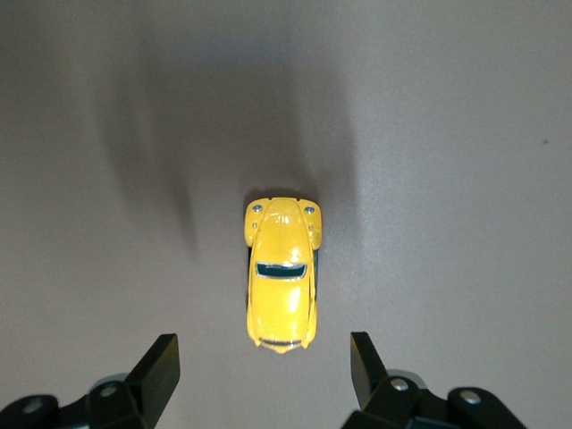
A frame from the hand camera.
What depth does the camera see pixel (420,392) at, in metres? 0.106 m.
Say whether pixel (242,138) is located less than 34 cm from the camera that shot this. Yes.
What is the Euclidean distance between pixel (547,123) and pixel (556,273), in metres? 0.096 m.
